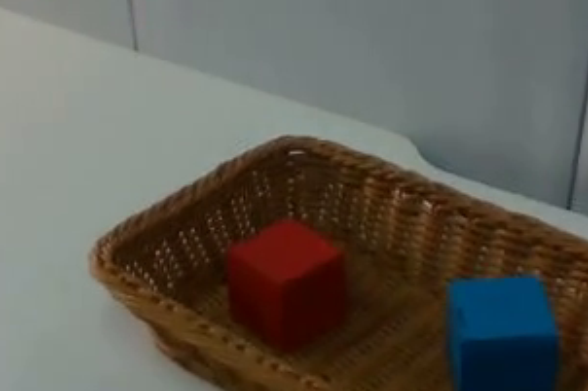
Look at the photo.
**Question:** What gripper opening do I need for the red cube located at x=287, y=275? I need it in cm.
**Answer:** ~6.7 cm

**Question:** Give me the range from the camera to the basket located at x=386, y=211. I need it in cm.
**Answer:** ~73.0 cm

